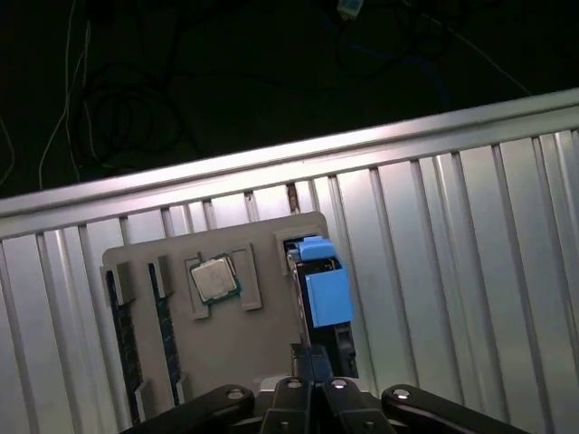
1. Splitting the image with a vertical line between the disk and the square silver processor chip at (214, 279), is the square silver processor chip at (214, 279) in the left or right part?
left
2. Would choosing the disk be an error if the request was for whichever of the disk and the square silver processor chip at (214, 279) is further left in the image?
yes
3. Of the statements the square silver processor chip at (214, 279) is nearer or the disk is nearer, regarding closeness to the lens, which one holds?
the disk is nearer
